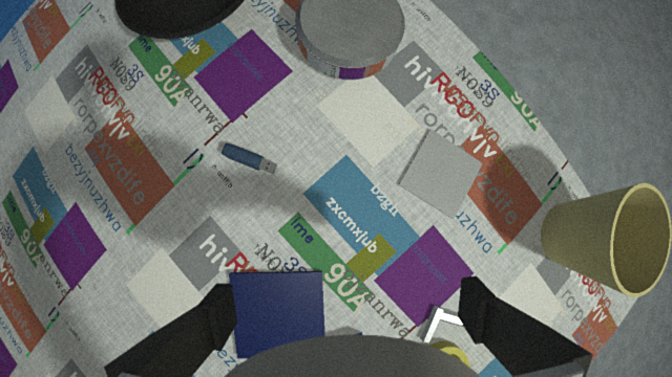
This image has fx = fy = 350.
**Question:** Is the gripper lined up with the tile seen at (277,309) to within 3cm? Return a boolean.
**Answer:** False

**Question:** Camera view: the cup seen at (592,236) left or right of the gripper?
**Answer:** right

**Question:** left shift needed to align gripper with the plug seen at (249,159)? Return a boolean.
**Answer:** True

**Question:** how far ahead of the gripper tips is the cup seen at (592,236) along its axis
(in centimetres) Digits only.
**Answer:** 4.7

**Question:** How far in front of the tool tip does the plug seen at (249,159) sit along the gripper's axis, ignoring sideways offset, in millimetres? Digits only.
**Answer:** 109

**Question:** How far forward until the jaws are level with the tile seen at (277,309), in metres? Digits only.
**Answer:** 0.095

